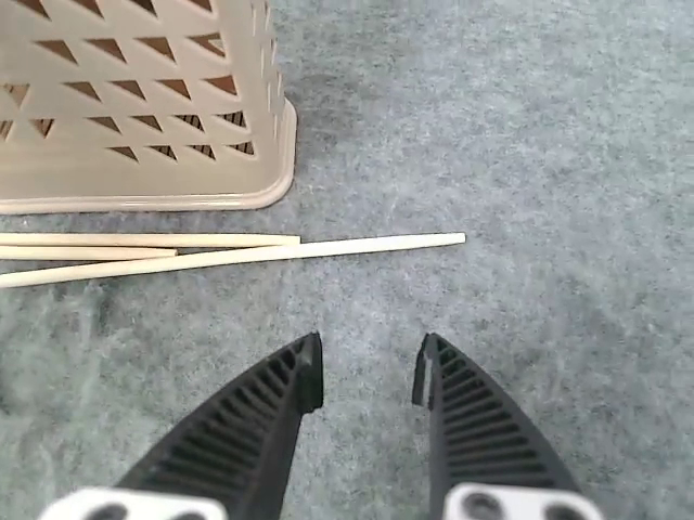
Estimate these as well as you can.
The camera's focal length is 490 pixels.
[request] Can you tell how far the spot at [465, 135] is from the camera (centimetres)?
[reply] 23.4 centimetres
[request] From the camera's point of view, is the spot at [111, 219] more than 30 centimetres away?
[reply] no
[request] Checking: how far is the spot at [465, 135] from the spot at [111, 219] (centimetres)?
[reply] 16.7 centimetres
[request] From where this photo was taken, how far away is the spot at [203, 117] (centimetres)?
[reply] 17.5 centimetres
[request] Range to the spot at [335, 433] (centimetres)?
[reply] 17.2 centimetres
